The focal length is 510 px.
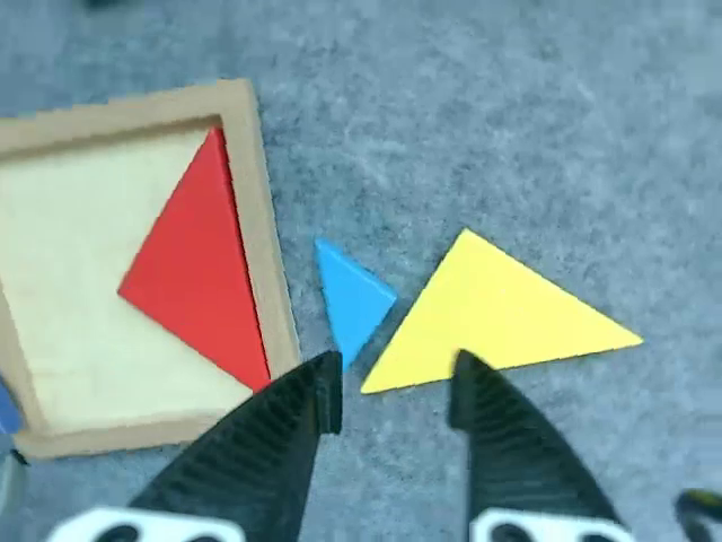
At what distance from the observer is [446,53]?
0.165 metres

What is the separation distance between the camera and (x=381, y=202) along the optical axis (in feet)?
0.574

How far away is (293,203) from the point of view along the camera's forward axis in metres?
0.179

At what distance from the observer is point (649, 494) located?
0.597 feet

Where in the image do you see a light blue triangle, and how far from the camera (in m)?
(351, 297), 0.172 m

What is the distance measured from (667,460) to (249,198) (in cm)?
17.1

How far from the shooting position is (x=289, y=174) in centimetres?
17.7

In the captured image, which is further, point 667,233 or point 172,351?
point 172,351

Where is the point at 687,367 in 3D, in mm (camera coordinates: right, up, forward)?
(106, -33, 173)

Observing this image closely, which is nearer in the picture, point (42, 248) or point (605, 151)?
point (605, 151)

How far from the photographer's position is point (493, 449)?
0.305ft

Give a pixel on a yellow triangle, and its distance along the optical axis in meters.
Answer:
(491, 311), 0.167 meters

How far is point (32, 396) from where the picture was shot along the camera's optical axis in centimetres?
20.2

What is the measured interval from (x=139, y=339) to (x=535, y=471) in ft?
0.520

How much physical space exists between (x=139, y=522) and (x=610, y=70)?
6.69 inches

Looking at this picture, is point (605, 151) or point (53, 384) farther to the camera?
point (53, 384)

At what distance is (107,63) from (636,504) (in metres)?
0.243

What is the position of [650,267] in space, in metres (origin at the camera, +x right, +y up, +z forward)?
(0.091, 0.001, 0.168)

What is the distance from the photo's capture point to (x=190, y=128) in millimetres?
173
